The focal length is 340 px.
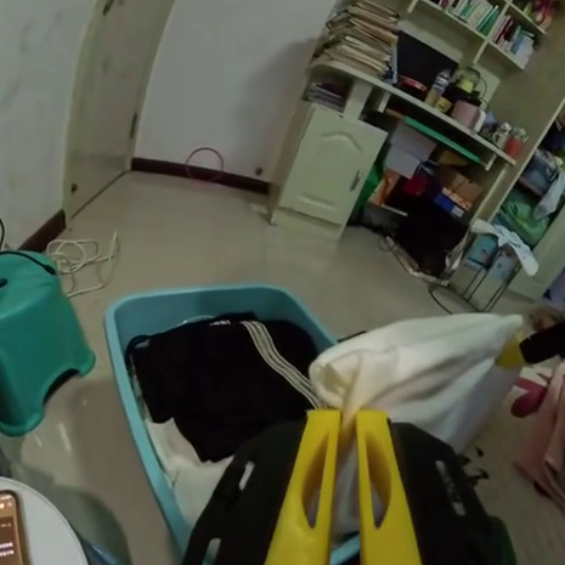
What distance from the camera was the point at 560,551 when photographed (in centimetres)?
22.7

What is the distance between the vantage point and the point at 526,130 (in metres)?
1.983

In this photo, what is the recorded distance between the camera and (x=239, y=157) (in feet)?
8.963

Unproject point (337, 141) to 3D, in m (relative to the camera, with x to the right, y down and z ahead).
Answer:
(0.302, -0.890, 2.110)

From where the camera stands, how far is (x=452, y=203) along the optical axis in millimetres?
2245

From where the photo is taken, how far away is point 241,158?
2.740 m

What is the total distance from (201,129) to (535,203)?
8.332 ft

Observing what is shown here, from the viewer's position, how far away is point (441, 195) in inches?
90.10

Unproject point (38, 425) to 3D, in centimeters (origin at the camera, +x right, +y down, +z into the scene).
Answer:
(-70.8, 32.7, 78.9)

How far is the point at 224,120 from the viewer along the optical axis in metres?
2.572

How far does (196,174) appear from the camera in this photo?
2781 millimetres

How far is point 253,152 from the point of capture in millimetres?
2713

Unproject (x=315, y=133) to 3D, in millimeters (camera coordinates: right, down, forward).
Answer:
(167, -927, 2086)
